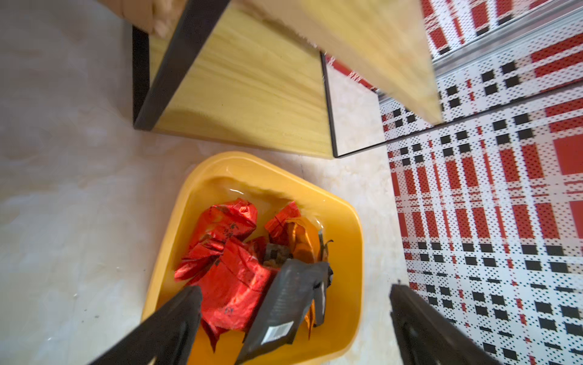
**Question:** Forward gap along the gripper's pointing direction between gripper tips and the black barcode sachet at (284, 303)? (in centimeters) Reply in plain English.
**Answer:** In the pointing direction, the distance still to close between the jaws and the black barcode sachet at (284, 303) is 5.1 centimeters.

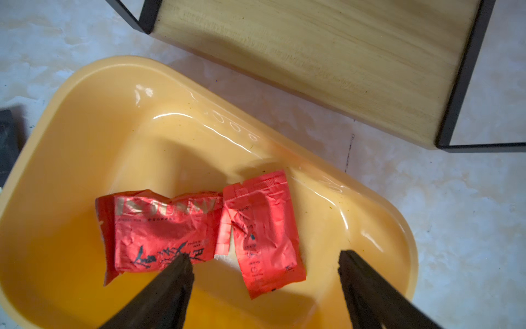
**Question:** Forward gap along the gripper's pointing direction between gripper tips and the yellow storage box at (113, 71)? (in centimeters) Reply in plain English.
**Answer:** In the pointing direction, the distance still to close between the jaws and the yellow storage box at (113, 71) is 5.8 centimeters.

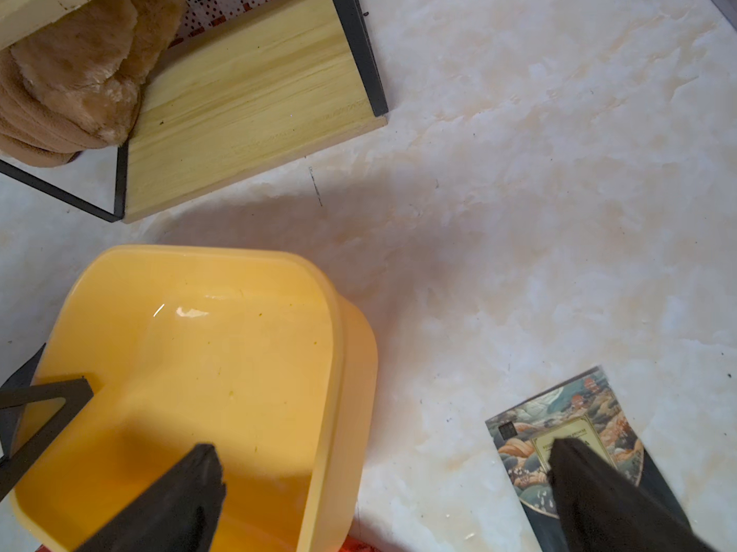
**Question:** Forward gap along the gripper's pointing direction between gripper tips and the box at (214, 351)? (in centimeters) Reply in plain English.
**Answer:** In the pointing direction, the distance still to close between the jaws and the box at (214, 351) is 16.0 centimeters.

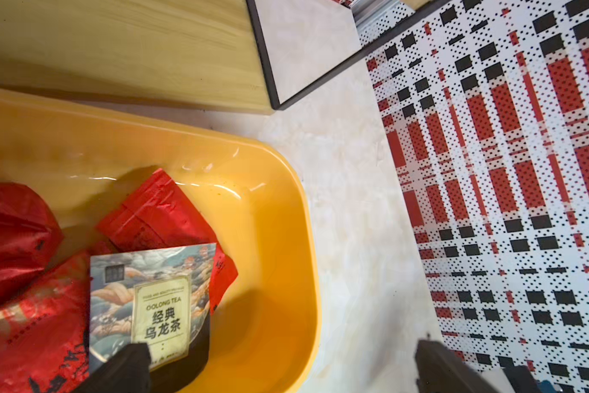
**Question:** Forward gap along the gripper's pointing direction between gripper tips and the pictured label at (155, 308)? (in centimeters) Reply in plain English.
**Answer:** In the pointing direction, the distance still to close between the jaws and the pictured label at (155, 308) is 6.3 centimeters.

